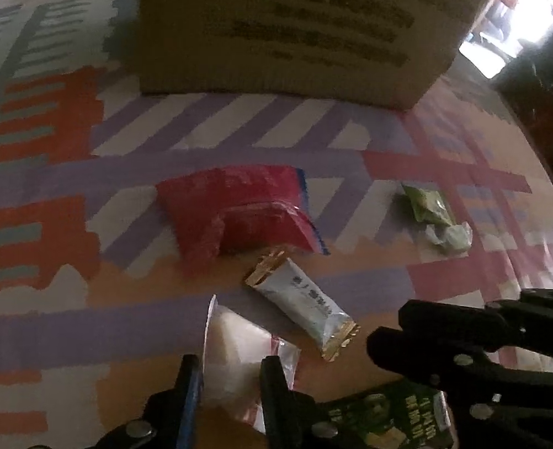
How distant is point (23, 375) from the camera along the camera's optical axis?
0.11 m

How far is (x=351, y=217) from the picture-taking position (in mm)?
201

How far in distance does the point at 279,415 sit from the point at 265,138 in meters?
0.17

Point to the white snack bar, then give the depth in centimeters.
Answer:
[304,306], 15.2 centimeters

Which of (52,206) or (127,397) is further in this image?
(52,206)

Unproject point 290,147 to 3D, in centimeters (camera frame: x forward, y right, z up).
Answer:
(21.5, 0.9, 5.0)

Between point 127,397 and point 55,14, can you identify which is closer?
point 127,397

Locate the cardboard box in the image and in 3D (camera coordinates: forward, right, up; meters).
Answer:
[290,16], at (0.178, 0.013, 0.127)

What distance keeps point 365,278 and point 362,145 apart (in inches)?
4.18

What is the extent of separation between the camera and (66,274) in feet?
0.44

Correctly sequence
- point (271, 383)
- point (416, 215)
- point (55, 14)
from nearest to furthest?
1. point (271, 383)
2. point (416, 215)
3. point (55, 14)

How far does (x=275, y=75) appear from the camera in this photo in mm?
221

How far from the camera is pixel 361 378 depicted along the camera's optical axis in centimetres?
15.2

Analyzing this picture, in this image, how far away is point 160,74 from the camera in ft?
0.63

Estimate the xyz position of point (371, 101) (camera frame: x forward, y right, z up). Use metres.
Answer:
(0.268, 0.082, 0.106)

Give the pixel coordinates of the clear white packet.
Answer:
(235,353)

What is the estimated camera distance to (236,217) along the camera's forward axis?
0.470 ft

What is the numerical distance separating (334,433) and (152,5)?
20.3cm

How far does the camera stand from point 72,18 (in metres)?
0.25

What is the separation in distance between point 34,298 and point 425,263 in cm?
22.2
